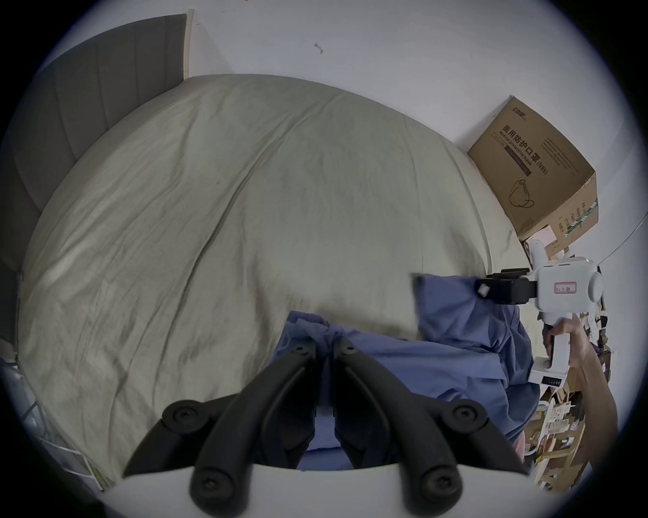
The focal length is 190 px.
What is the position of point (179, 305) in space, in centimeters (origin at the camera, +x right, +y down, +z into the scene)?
(-13.0, 4.1, 13.8)

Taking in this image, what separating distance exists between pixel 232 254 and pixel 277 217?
66 millimetres

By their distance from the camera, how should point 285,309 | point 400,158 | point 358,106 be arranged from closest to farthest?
point 285,309 < point 400,158 < point 358,106

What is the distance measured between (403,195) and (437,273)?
146 millimetres

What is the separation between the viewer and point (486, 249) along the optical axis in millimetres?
326

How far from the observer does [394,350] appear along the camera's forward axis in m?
0.149

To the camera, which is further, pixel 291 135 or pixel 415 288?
pixel 291 135

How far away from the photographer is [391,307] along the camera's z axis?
19.8cm

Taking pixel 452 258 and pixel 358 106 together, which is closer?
pixel 452 258

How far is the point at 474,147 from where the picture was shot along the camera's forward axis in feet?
2.405

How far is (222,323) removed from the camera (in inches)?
5.69

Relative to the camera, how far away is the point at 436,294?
0.213 meters

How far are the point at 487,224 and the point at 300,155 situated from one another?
498mm

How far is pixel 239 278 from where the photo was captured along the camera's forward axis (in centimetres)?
16.7

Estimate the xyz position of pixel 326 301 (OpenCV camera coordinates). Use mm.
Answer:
(2, 40, 181)

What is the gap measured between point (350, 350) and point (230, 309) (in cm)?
11.4

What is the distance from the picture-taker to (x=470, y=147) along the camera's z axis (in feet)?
2.464

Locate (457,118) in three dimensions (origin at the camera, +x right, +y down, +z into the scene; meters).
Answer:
(0.665, -0.703, 0.628)

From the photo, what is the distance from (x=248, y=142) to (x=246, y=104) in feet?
0.655

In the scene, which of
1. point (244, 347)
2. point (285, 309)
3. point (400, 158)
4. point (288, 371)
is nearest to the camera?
point (288, 371)

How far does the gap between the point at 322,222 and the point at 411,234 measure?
0.134 m

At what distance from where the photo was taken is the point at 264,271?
176 millimetres

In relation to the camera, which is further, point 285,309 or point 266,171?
point 266,171
